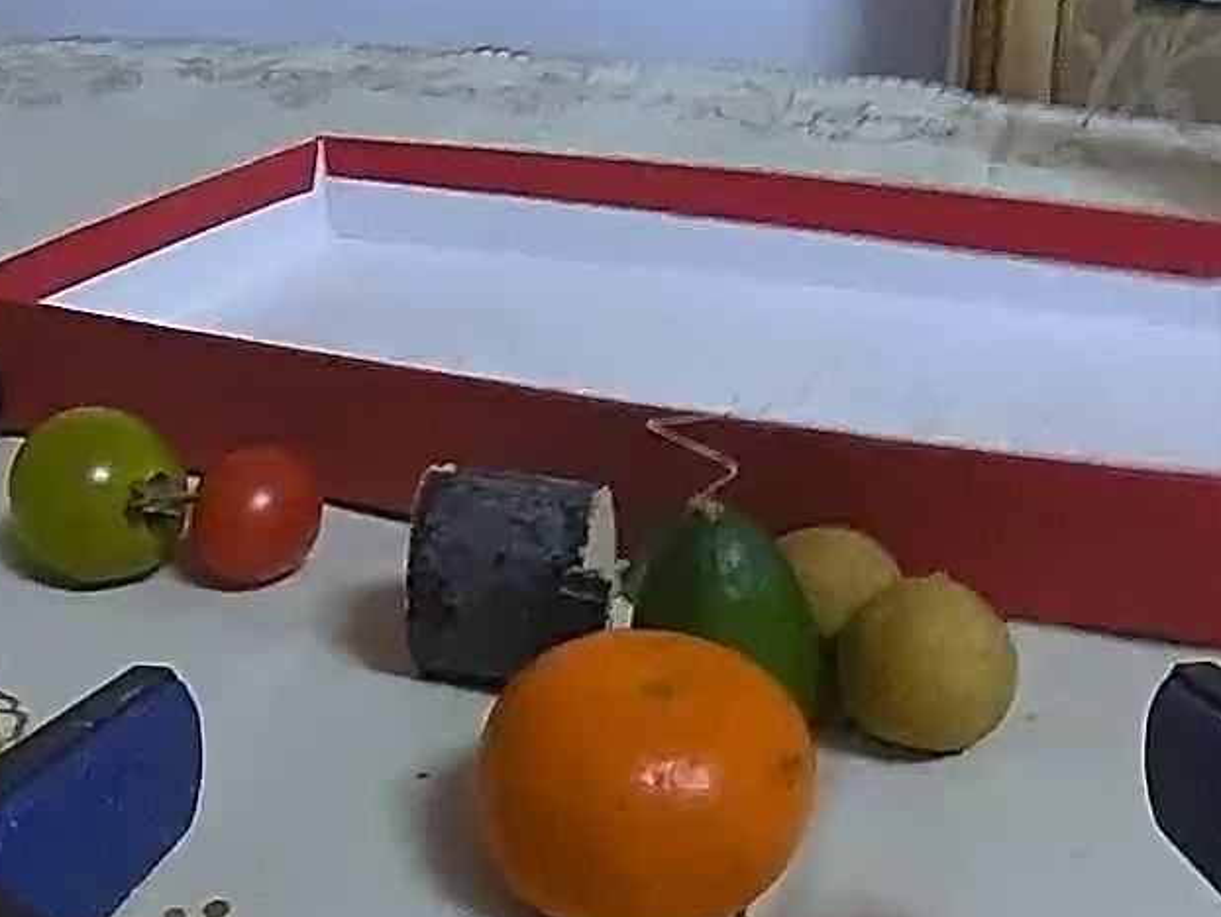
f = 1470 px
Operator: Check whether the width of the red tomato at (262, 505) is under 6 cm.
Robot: yes
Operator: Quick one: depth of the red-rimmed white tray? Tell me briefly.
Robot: The red-rimmed white tray sits about 36 cm away.
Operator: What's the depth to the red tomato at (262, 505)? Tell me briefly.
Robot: The camera is 26 cm from the red tomato at (262, 505).
